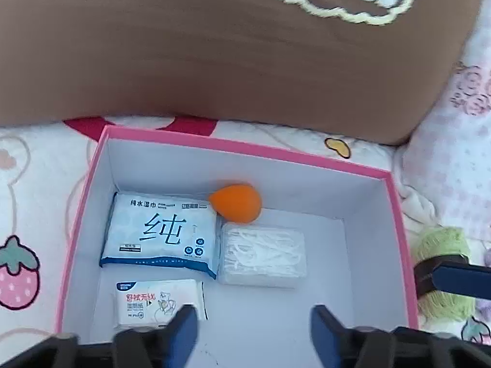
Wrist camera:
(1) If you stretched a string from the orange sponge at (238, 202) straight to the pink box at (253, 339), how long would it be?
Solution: 14.0cm.
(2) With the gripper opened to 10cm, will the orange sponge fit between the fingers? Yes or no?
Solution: Yes.
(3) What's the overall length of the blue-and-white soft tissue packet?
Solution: 11.1cm.
